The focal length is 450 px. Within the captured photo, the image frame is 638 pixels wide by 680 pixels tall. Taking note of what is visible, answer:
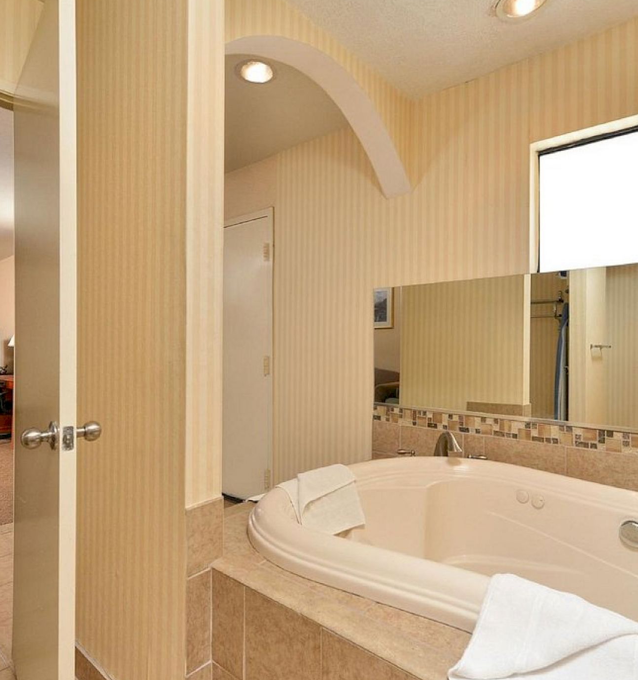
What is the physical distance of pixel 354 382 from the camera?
8.13 feet

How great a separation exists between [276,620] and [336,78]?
74.4 inches

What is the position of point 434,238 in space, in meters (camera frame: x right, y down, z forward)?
(0.55, -0.49, 2.19)

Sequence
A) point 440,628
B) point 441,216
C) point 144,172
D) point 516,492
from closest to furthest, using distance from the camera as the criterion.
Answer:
point 440,628 → point 144,172 → point 516,492 → point 441,216

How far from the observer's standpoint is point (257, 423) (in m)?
2.98

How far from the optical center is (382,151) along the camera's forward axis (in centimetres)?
216

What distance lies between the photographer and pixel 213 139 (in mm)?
1162

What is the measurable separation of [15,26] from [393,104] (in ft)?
4.97

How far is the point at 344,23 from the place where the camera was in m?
1.67

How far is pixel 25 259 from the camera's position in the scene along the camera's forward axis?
1.29 m

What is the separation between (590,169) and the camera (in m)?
1.86

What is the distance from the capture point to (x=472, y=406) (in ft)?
6.88

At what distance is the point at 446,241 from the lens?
216cm

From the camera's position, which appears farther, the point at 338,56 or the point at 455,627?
the point at 338,56

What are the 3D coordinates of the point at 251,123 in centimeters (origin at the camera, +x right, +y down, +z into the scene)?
(-37, -120, 248)

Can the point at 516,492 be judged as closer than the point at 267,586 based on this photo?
No

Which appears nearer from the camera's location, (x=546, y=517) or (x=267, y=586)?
(x=267, y=586)

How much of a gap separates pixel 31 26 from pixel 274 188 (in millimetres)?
1587

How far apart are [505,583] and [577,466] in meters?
1.12

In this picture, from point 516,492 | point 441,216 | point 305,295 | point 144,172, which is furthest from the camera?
point 305,295

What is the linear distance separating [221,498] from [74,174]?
2.77ft

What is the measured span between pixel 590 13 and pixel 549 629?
1969mm

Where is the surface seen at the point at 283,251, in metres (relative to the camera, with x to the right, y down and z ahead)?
(-0.23, -0.56, 2.87)
